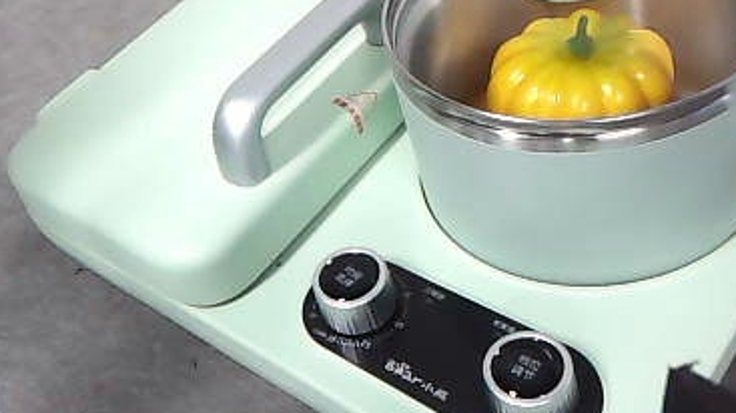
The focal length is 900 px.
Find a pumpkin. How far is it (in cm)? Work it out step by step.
Position in the image: (578, 71)
Opposite edges: (492, 64), (674, 64)
Apparent size = 674 − 492 = 182 px
Physical size ≈ 7.7 cm
Distance from the camera = focal length × physical size ÷ apparent size = 900 × 7.7 ÷ 182 = 38.1 cm
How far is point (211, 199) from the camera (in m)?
0.41
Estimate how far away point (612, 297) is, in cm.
36.7
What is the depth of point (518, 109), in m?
0.39
